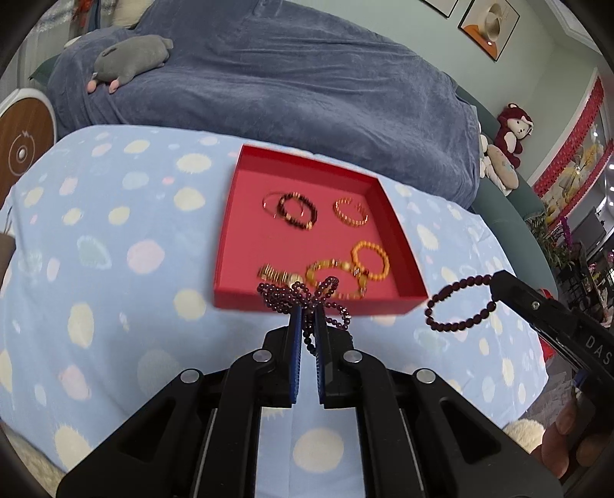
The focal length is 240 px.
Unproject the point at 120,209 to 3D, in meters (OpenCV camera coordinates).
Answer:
(-0.251, -0.053, 0.241)

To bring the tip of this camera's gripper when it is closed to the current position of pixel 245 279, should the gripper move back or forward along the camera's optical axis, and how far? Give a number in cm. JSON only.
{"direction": "forward", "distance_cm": 12.1}

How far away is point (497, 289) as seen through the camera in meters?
0.115

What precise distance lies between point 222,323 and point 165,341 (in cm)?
6.2

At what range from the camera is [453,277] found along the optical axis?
1.270ft

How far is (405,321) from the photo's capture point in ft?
0.944

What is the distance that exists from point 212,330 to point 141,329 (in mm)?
74

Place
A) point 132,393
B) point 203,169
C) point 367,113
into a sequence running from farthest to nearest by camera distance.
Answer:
point 367,113 > point 203,169 > point 132,393

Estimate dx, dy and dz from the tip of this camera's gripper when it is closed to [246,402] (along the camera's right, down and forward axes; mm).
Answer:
(-17, 8, -76)

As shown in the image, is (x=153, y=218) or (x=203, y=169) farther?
(x=203, y=169)

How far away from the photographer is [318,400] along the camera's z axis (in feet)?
0.640

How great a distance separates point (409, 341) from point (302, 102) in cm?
90.5

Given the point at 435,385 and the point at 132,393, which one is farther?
the point at 132,393

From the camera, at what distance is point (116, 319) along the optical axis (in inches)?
6.66

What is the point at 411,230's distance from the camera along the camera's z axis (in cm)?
42.4

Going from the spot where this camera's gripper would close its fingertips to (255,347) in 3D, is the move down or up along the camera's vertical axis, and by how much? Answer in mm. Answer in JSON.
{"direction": "down", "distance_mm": 60}

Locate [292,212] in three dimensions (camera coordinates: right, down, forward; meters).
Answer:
(-0.022, -0.053, 0.341)

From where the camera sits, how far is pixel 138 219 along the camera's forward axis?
24.5 centimetres

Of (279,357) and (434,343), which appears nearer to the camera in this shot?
(279,357)

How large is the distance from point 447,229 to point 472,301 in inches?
7.64

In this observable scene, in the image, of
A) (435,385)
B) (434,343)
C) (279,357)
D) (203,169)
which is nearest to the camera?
(435,385)

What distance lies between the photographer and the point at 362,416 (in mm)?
52

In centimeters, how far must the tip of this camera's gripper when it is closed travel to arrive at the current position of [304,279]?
14.7

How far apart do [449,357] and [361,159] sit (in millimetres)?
822

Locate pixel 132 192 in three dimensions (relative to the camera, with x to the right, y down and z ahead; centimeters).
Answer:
(-25.2, -8.1, 26.4)

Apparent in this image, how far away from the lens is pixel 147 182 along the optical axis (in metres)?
0.284

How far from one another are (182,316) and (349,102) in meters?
1.164
